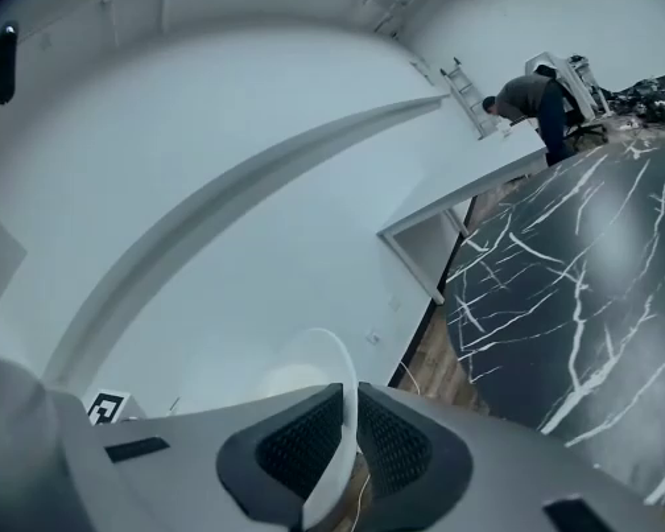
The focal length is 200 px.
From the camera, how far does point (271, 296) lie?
0.912m

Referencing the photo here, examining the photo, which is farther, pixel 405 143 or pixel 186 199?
pixel 405 143

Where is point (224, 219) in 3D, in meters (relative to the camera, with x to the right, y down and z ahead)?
(-0.511, -0.223, 0.894)

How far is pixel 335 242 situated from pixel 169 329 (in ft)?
2.997

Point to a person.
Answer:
(540, 103)

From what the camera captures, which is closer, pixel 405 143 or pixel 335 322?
pixel 335 322

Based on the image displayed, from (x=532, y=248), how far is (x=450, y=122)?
11.467 feet

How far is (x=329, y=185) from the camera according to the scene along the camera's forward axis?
1.198 meters

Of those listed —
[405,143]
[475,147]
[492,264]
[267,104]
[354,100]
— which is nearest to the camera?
[492,264]

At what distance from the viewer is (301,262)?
3.334 feet

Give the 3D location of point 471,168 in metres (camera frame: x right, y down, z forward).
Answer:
(0.691, -0.514, 0.825)

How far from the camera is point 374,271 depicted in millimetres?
1202

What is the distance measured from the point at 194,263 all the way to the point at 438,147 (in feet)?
8.759

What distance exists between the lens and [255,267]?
2.985 ft

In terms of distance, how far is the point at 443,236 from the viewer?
164.1 centimetres

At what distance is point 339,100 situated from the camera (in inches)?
48.90

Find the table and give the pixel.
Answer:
(615,296)

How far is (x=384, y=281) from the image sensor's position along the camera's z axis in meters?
1.221

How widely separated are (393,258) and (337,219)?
0.462 m
